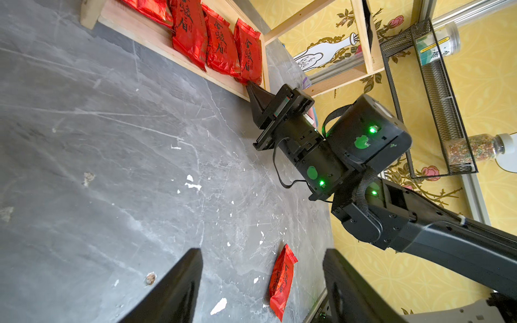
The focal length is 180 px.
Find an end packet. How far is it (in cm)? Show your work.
Pixel: (248, 53)
Opposite edges: (246, 23), (250, 80)
Apparent size = √((250 - 246)² + (80 - 23)²) = 57 px
Real size ≈ 9.6 cm
Distance = focal length · real size / apparent size = 180 · 9.6 / 57 = 30.3 cm
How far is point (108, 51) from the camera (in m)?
0.18
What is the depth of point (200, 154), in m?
0.25
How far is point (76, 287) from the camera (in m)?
0.14
